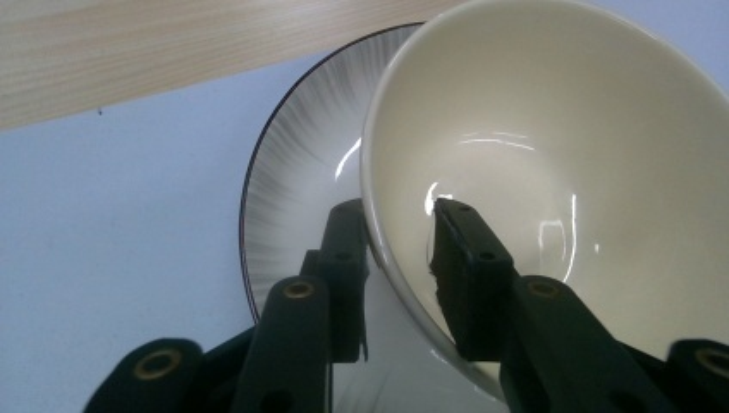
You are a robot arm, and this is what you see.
Calculate the distance from the surface at 212,184 to the surface at 624,109. 152 mm
what depth is the surface at 671,92 at 101 mm
depth of the surface at 107,71 191 mm
